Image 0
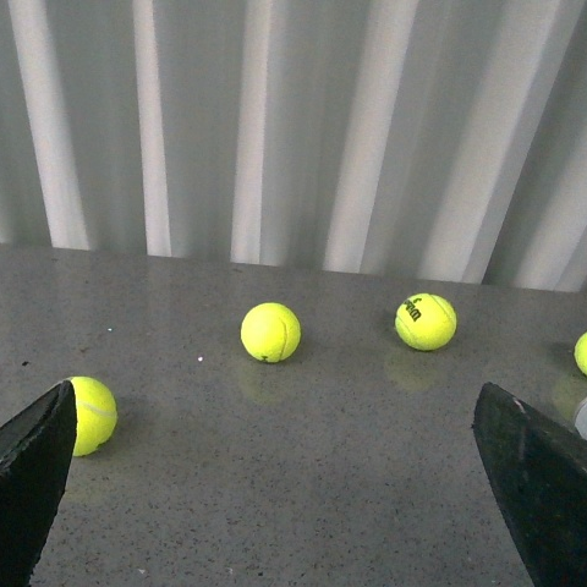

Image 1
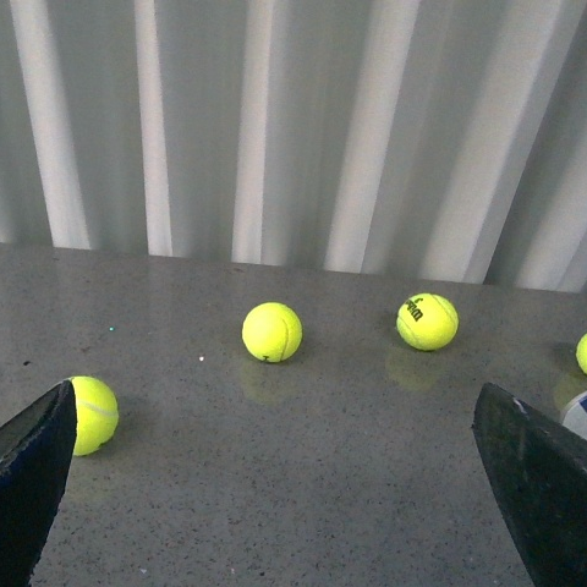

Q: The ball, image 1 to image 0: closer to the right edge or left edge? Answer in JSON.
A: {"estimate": "right edge"}
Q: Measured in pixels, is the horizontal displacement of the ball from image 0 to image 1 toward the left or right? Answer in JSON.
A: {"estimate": "left"}
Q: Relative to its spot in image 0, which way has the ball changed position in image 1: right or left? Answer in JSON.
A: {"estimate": "left"}
